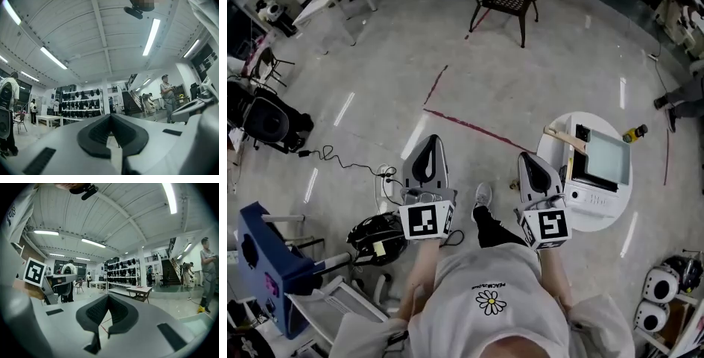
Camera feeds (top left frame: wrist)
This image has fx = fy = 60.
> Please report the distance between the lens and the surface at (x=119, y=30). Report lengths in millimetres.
1183 millimetres
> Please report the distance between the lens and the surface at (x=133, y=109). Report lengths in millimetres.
4351 millimetres
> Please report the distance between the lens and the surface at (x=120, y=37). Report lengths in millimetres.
1392 millimetres
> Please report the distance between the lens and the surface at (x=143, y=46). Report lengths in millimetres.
1663 millimetres
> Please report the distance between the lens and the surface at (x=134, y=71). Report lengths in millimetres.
2932 millimetres
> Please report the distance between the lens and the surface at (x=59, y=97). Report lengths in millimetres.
4917 millimetres
